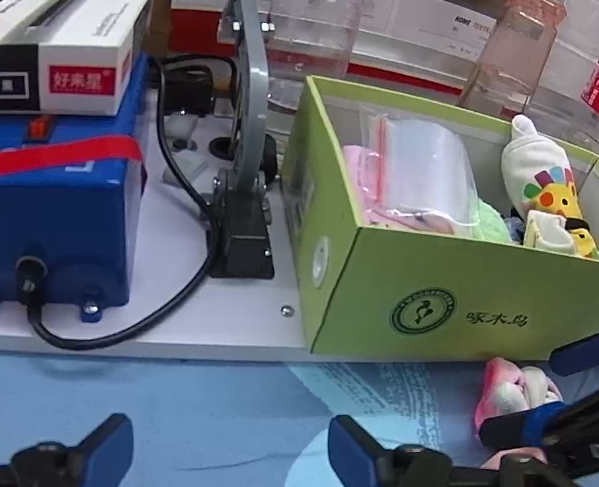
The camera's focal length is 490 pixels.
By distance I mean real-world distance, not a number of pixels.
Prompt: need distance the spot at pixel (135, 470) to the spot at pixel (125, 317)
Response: Approx. 8.2cm.

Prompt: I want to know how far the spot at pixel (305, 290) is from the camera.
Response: Approx. 27.3cm.

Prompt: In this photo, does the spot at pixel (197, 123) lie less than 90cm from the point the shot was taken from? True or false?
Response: True.

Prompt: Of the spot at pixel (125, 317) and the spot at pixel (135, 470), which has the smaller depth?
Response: The spot at pixel (135, 470).

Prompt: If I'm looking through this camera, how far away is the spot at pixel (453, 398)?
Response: Approx. 27.6cm.

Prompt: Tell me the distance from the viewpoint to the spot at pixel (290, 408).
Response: Approx. 24.8cm.

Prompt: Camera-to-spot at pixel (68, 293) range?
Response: Approx. 23.7cm.

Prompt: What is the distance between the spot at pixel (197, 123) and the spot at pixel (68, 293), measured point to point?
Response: Approx. 21.3cm.

